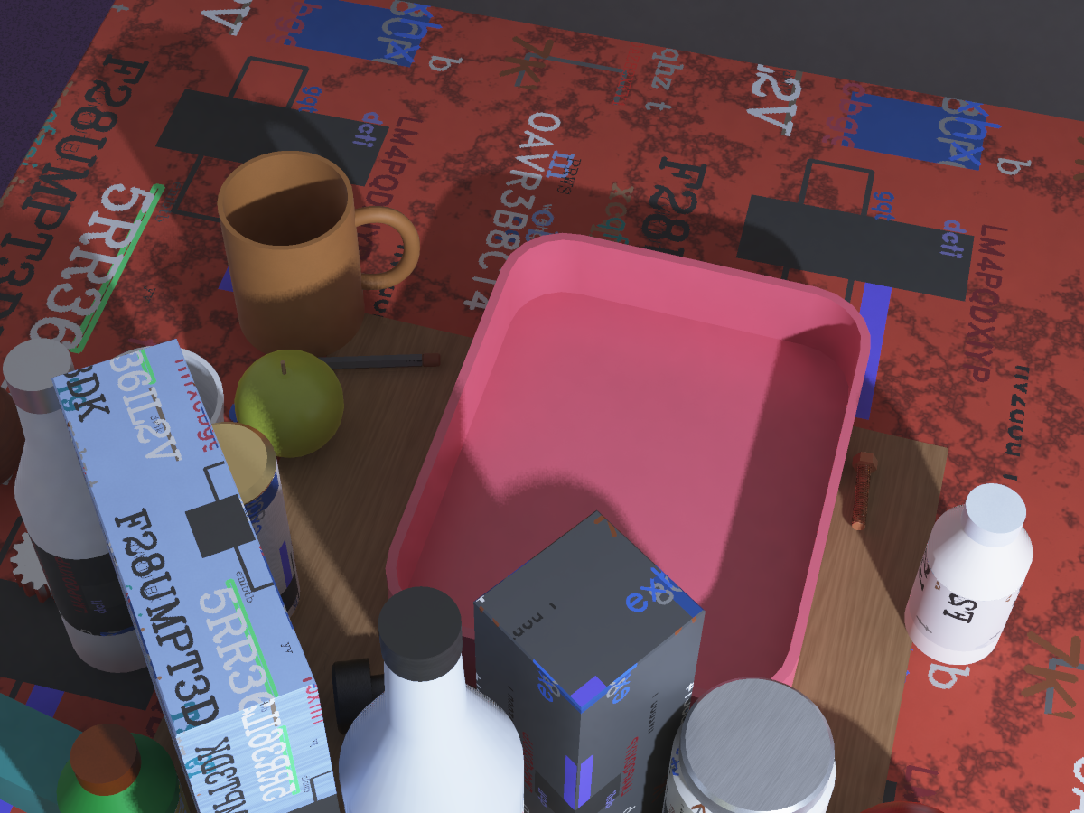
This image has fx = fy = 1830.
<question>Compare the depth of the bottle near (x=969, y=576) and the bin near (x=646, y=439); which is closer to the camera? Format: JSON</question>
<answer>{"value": "bottle"}</answer>
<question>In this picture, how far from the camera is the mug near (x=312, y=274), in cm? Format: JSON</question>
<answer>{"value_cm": 105.2}</answer>
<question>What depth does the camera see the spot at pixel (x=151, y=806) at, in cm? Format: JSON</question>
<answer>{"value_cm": 84.7}</answer>
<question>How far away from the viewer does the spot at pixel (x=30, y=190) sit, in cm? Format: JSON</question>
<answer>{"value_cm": 119.3}</answer>
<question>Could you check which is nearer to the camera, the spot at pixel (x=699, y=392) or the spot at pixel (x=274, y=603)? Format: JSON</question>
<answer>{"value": "spot at pixel (x=274, y=603)"}</answer>
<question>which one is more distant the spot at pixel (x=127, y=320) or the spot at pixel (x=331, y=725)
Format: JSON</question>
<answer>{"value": "spot at pixel (x=127, y=320)"}</answer>
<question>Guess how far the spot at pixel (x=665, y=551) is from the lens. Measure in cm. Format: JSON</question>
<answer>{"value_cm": 103.0}</answer>
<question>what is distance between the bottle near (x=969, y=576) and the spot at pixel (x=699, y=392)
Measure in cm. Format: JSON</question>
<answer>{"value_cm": 22.9}</answer>
